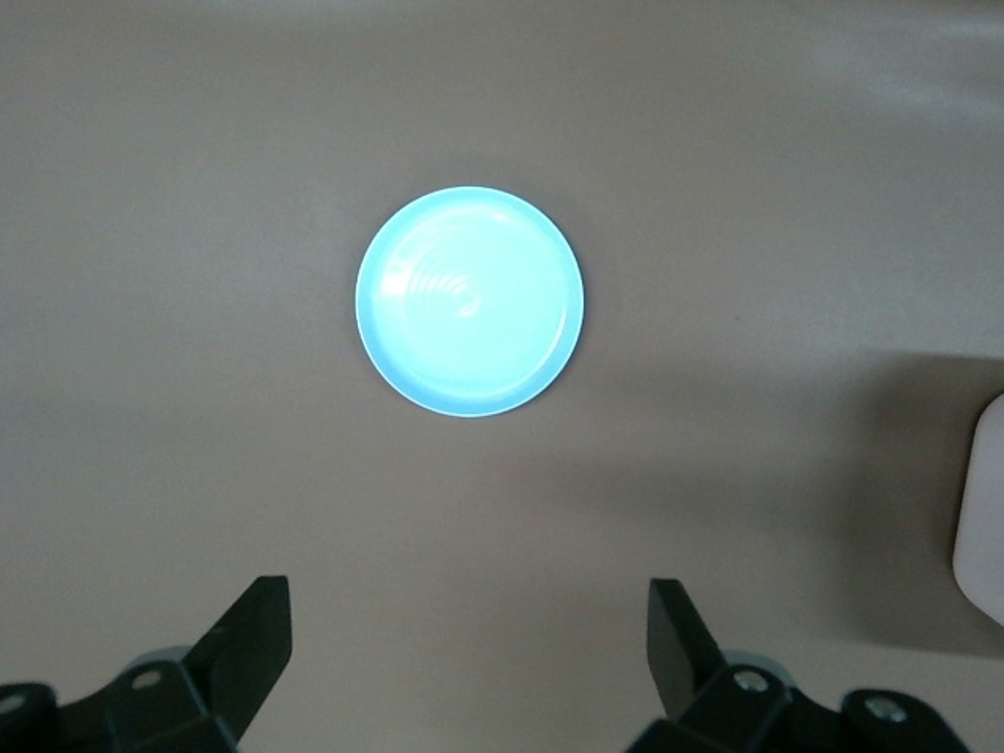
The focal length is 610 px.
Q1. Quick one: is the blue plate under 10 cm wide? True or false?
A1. false

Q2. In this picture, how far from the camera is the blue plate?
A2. Roughly 50.5 cm.

